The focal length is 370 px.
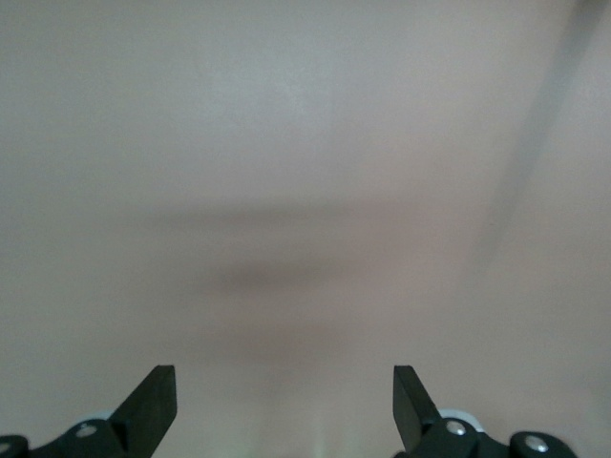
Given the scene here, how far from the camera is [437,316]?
0.663m

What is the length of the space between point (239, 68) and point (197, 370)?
19.90 inches

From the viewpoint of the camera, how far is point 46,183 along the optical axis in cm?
54.7

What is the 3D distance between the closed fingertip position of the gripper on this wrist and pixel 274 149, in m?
0.442

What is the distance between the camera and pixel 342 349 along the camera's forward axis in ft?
2.182

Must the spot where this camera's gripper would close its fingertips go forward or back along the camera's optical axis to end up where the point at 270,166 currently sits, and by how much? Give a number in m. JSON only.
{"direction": "forward", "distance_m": 0.403}

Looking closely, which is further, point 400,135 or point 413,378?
point 400,135

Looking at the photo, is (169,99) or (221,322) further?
(221,322)

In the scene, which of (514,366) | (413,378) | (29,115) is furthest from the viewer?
(514,366)

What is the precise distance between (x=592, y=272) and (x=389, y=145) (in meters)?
0.450

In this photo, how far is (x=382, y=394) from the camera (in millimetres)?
698

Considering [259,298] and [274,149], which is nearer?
[274,149]

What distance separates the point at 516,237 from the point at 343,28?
0.443 meters

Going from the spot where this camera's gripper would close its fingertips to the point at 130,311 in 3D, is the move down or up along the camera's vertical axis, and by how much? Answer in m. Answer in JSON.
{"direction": "down", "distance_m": 0.068}

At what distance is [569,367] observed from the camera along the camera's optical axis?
71.9 cm

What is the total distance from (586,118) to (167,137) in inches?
25.86

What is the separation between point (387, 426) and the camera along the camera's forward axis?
72.0 cm

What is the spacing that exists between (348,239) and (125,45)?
43.2cm

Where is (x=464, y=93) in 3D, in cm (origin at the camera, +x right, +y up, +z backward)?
(23.8, 21.4, -56.2)

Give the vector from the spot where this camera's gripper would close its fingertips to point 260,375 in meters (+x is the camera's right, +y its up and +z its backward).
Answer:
(-0.077, -0.195, -0.501)

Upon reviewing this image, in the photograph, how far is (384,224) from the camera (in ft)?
1.996

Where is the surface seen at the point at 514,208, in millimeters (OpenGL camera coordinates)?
(346, 42, -619)

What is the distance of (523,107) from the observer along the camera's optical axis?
1.887ft

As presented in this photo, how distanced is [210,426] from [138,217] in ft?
1.347

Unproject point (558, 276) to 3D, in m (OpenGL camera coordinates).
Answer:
(0.450, -0.078, -0.661)

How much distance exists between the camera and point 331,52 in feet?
1.745

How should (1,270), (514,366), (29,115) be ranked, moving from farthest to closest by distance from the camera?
(514,366) → (1,270) → (29,115)
